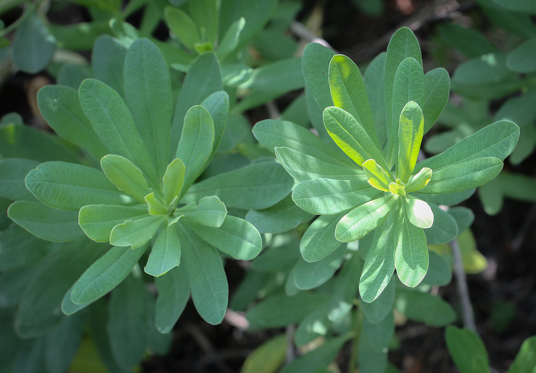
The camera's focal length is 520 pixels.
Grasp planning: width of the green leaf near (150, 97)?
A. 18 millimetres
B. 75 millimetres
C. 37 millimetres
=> A.
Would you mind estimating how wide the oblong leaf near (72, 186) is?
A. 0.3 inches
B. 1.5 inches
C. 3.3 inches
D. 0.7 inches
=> D.
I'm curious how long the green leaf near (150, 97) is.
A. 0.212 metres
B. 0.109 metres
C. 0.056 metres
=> C.
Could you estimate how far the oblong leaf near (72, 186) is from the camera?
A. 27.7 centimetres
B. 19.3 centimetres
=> B.
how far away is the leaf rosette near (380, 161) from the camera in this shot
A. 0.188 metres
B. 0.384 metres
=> A.
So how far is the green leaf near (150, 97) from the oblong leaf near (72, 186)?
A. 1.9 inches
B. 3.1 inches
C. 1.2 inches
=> A.
